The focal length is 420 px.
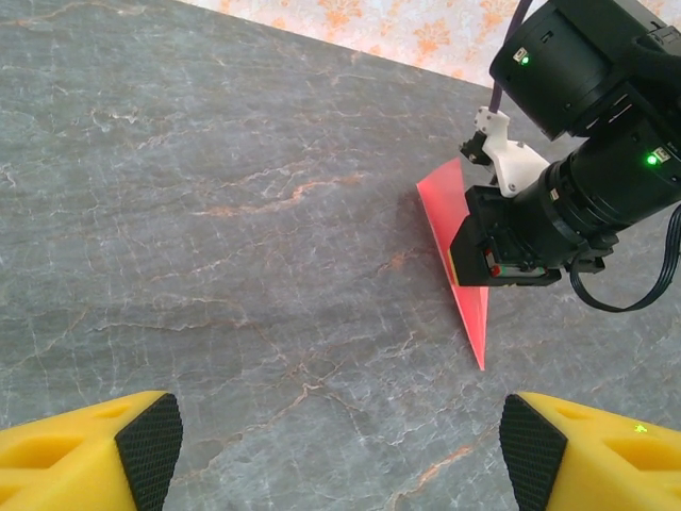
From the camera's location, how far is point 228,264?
33.3 centimetres

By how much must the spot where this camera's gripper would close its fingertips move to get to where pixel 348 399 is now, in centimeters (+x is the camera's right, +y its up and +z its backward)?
(0.8, -7.0, -21.3)

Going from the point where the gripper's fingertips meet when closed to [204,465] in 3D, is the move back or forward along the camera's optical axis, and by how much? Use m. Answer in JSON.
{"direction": "forward", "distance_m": 0.160}

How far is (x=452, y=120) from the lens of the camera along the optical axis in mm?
565

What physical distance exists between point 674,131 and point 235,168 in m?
0.318

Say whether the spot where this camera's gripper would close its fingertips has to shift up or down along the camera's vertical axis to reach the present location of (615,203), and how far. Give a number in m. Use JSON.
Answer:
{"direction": "up", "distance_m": 0.064}

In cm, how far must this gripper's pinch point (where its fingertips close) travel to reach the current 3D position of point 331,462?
21.3

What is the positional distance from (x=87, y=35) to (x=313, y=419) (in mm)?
428

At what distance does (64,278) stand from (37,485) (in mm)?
270

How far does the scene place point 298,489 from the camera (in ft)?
0.867

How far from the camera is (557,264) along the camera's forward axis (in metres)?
0.285

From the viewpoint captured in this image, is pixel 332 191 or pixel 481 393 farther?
pixel 332 191

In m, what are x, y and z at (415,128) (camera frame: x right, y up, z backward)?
(0.101, 0.161, -0.525)

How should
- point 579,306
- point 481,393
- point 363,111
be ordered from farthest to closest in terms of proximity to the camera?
point 363,111 → point 579,306 → point 481,393

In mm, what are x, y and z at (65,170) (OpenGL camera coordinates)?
(-213, 68, -328)

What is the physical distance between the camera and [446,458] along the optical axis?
309 millimetres

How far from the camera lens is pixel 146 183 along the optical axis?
0.346 metres

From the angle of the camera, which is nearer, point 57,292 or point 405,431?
point 57,292

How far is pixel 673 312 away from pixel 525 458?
22.03 inches

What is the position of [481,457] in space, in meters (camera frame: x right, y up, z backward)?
(0.112, -0.154, -0.318)

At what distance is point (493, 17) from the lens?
582 millimetres

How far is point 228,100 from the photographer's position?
434 mm

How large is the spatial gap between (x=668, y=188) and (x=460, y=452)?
8.78 inches

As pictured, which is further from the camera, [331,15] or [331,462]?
[331,15]

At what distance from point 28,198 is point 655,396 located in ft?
1.932

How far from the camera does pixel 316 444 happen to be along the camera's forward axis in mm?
282

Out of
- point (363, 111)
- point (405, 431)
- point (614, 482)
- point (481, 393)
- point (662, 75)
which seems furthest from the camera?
point (363, 111)
